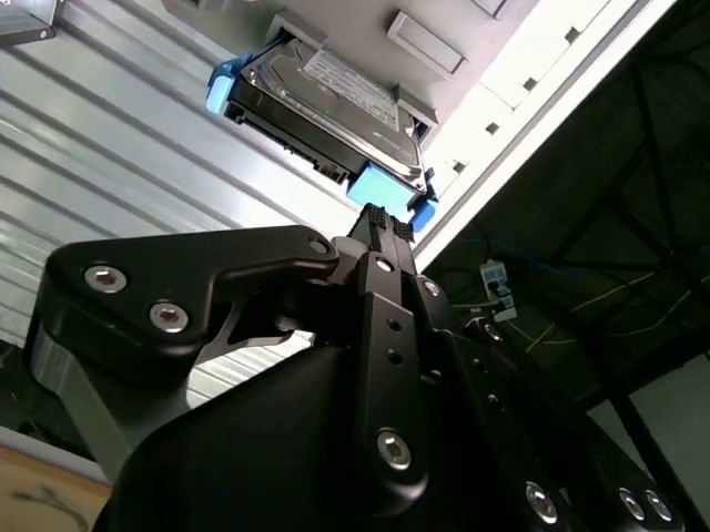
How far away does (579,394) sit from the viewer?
5.363 feet

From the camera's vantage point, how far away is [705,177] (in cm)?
116.9

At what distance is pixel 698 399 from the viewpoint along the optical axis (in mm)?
1338

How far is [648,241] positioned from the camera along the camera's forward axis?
1.04m

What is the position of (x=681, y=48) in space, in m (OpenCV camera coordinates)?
(0.767, -0.504, 1.015)

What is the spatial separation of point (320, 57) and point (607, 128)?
3.610ft

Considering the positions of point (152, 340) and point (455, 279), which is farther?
point (455, 279)

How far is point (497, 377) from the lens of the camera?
0.09m

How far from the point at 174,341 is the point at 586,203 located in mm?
1353

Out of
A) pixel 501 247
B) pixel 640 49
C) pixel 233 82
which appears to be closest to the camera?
pixel 233 82

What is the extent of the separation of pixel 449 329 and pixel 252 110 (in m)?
0.14

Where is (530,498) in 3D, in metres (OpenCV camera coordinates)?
(0.027, 0.036, 0.066)

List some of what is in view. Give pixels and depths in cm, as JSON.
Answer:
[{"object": "pale grey fixture", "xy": [444, 49], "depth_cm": 29.9}, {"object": "disk", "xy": [321, 104], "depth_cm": 20.5}]

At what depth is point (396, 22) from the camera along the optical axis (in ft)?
0.95

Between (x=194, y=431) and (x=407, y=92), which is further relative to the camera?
(x=407, y=92)

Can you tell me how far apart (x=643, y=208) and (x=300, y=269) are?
1.39 metres

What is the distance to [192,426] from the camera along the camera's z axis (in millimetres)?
61

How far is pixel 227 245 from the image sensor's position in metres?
0.10
